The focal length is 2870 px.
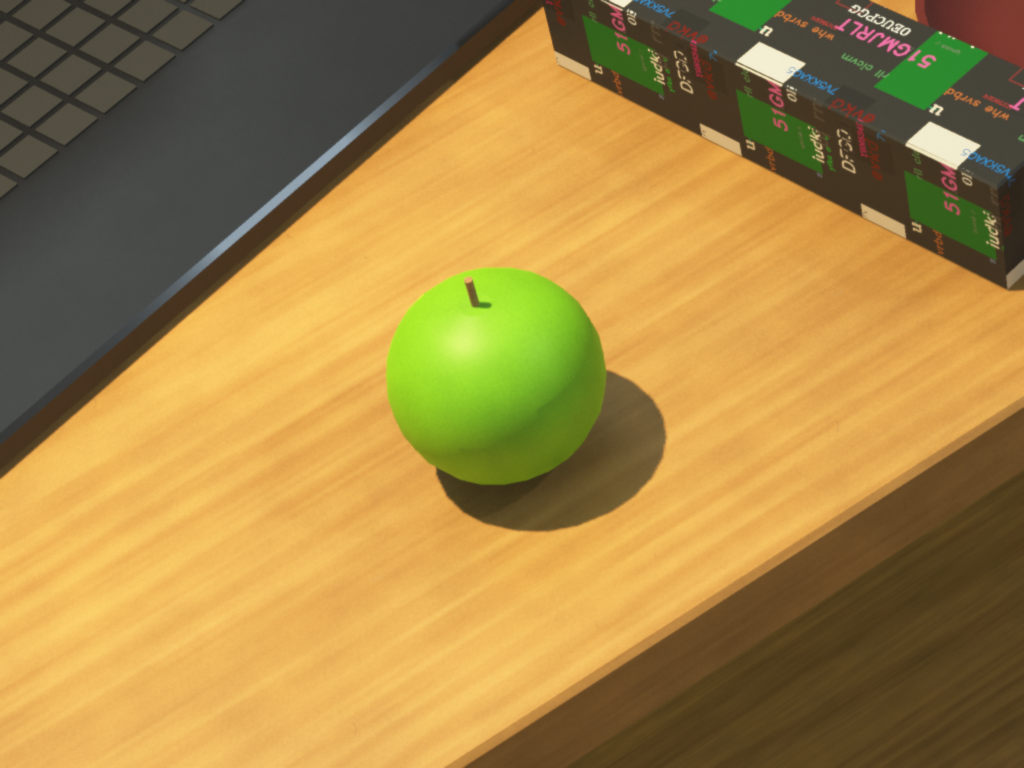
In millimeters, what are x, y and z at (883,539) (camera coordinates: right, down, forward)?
(108, 45, 837)

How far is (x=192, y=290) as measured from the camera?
0.932 meters

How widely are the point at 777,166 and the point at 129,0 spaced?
260 mm

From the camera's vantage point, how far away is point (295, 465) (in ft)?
2.877

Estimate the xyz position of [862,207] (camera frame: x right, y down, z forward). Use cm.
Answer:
(11.0, -5.5, 89.9)

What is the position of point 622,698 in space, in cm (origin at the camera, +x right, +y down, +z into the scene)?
(3.1, 8.9, 81.0)

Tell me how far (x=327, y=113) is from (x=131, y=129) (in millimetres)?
70

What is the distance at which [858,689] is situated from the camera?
1.753 metres

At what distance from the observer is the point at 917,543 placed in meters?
1.822

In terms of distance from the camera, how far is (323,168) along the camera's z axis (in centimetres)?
95.6

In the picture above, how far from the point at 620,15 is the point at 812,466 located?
0.593 ft

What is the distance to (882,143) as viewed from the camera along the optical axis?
867mm

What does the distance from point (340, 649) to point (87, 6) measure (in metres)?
0.321

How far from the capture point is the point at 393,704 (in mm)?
805

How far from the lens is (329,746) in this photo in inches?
31.48

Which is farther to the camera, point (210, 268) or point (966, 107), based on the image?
point (210, 268)

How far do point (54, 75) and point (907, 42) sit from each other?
310 millimetres

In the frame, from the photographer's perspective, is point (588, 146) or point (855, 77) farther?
point (588, 146)

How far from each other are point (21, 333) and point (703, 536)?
24.3 cm

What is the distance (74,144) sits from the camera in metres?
0.986

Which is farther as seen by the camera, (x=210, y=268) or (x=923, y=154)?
(x=210, y=268)
